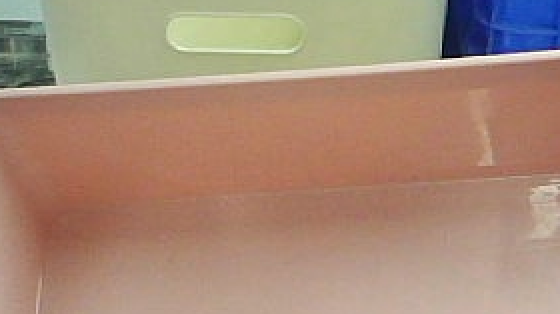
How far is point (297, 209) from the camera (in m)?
0.476
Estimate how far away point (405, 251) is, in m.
0.459
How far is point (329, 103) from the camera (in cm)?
41.4
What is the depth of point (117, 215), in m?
0.475
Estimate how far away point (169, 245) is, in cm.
46.6
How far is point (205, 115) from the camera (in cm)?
41.7
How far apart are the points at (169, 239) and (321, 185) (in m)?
0.077
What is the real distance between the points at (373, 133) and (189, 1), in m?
0.159
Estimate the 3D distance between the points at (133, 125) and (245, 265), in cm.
9.1
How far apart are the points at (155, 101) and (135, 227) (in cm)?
9.3
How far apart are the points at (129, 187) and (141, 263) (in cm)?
3.6
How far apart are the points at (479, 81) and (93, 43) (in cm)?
25.1
